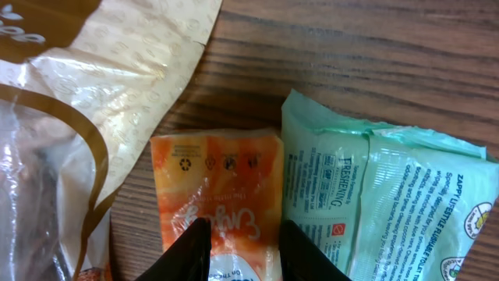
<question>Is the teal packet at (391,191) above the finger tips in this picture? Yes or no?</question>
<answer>Yes</answer>
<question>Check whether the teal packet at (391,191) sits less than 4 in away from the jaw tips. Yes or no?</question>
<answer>Yes</answer>
